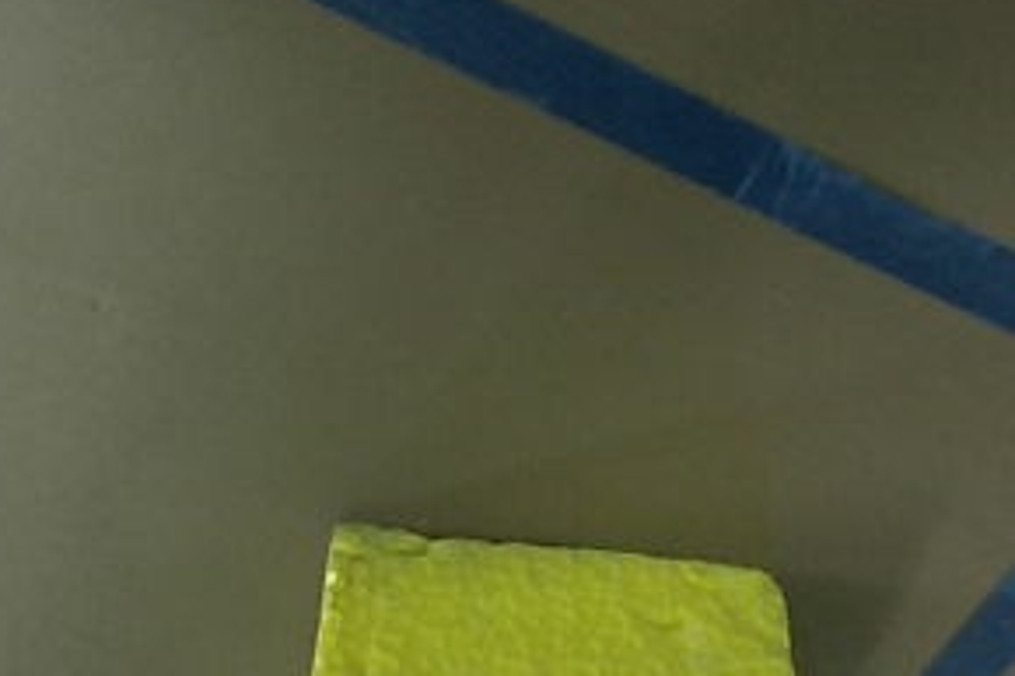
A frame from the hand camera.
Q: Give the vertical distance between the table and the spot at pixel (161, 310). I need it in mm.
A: Relative to the table, the height of the spot at pixel (161, 310) is 0 millimetres.
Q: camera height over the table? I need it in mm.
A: The lens's height over the table is 173 millimetres.
